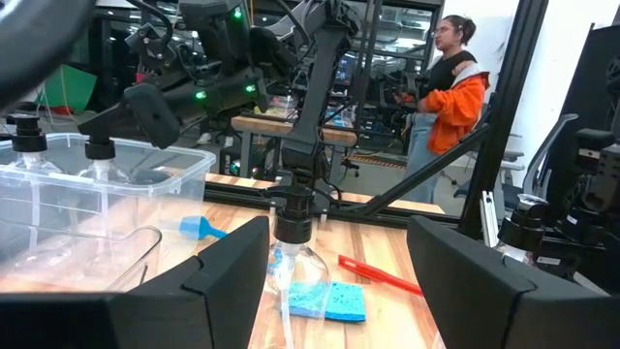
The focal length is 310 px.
Operator: What's the distance from my viewpoint to the black bottle cap at (29,141)?
A: 232 mm
B: 338 mm
Robot: B
Operator: What move in the plane normal to the approach direction makes the tool tip face the sponge at (345,310) head-on?
A: 29 mm to the right, then 223 mm up
B: 29 mm to the right, then 223 mm down
C: 29 mm to the left, then 223 mm up
D: 29 mm to the left, then 223 mm down
Robot: B
Operator: How far do I need to slide sideways to line up with the black bottle cap at (29,141)?
A: 319 mm to the left
B: 319 mm to the right
Robot: A
